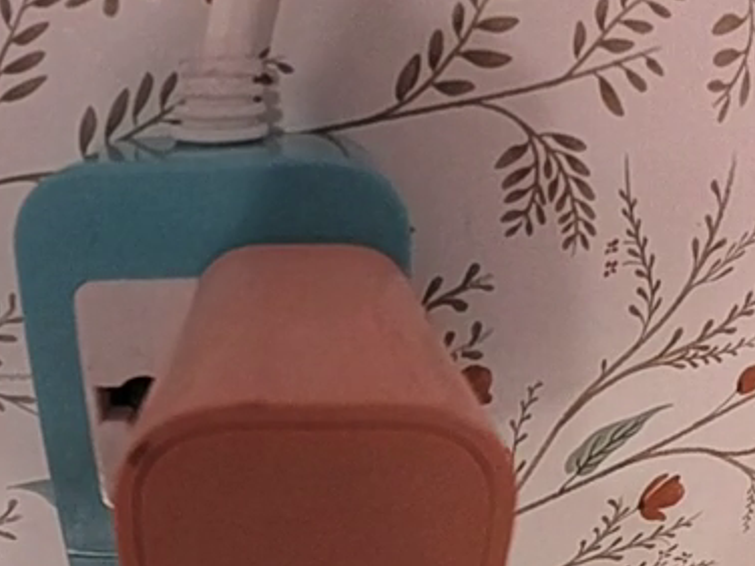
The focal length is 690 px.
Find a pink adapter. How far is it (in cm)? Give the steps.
Position in the image: (316, 484)
Edges: (117, 517), (513, 517)
Apparent size = 513 - 117 = 396 px
Actual size ≈ 2.7 cm
Depth = focal length × actual size / apparent size = 690 × 2.7 / 396 = 4.7 cm
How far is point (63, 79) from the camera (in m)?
0.100
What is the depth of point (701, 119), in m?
0.104
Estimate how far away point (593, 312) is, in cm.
11.6
